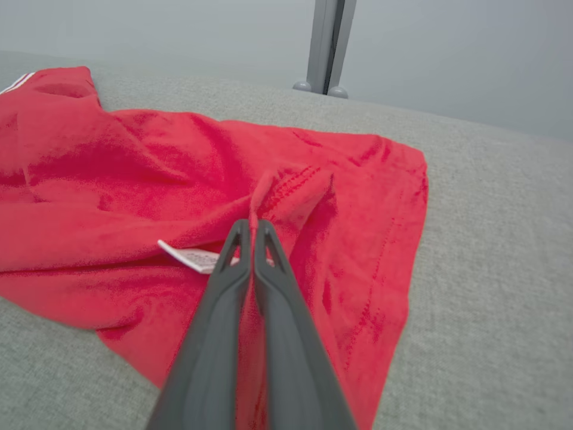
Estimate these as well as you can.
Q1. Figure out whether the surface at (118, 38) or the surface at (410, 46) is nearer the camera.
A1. surface at (410, 46)

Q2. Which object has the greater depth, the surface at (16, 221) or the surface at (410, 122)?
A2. surface at (410, 122)

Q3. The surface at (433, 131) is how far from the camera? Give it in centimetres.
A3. 26.9

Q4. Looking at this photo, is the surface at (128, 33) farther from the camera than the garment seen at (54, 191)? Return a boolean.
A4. true

